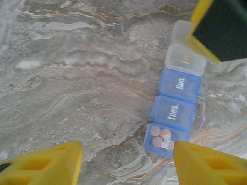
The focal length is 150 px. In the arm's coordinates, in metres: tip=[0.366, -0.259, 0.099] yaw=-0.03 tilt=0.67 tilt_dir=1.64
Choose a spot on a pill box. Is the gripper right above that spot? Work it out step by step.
Pill box: pixel (175, 111)
Going straight down, the gripper lands at: (133, 139)
Offset right in the picture ~ 0.043 m
Offset up in the picture ~ 0.028 m
Picture right, in the arm's axes = (cos(yaw), sin(yaw)) = (cos(-0.03), sin(-0.03)) = (1.000, -0.030)
Picture up, in the arm's axes = (-sin(yaw), cos(yaw)) = (0.030, 1.000)
Move = offset right * picture right + offset up * picture up = 0.043 * (1.000, -0.030) + 0.028 * (0.030, 1.000) = (0.044, 0.027) m
Target = tip + move = (0.366, -0.259) + (0.044, 0.027) = (0.410, -0.232) m
Length of the move = sqrt(0.044**2 + 0.027**2) = 0.052 m
Lined up (within 0.02 m)? 0.052 >= 0.02, so no
